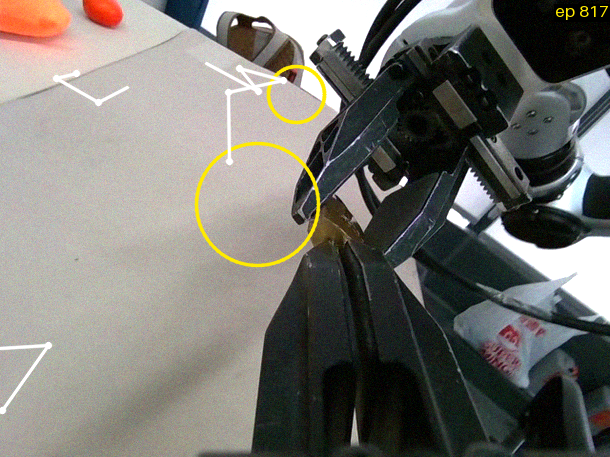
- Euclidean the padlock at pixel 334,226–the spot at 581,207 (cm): 27.0
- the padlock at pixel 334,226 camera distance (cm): 10.3
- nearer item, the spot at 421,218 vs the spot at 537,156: spot at 421,218
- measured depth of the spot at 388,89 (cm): 12.9
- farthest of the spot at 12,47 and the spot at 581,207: spot at 12,47
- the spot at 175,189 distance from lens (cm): 29.9
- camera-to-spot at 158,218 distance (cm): 26.8
